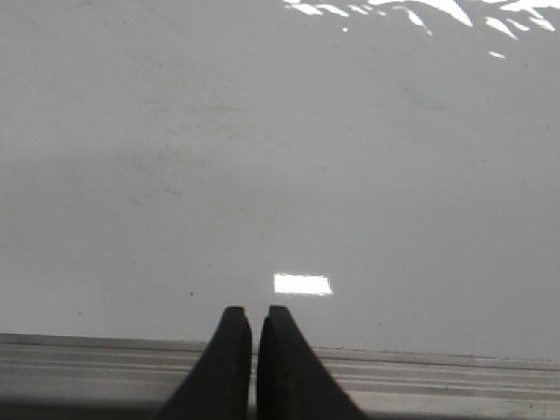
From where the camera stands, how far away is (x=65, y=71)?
172mm

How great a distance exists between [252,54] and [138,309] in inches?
3.63

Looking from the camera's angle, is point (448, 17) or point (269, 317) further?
point (448, 17)

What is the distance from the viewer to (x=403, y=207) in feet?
0.580

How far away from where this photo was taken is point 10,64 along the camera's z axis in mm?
171

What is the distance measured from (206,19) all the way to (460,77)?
0.087 m

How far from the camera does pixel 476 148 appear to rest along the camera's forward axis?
17.8 centimetres

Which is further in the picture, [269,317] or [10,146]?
[10,146]

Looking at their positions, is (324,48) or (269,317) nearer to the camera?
(269,317)

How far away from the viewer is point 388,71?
0.583ft

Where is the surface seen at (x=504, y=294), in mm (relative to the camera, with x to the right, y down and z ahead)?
(73, 27, 177)

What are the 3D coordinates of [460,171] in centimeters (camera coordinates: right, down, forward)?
(5.9, -1.3, 17.8)

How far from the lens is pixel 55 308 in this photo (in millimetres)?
169

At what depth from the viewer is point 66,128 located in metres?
0.171

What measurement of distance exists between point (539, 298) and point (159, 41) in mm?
150

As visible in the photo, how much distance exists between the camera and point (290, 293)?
17.5 centimetres

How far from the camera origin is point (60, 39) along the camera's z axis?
0.172 metres

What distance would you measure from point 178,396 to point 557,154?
153mm

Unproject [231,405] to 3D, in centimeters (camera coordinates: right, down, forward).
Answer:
(-0.7, 2.8, 7.7)

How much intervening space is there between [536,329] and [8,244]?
0.173 meters

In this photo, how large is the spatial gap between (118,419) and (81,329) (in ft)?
0.104
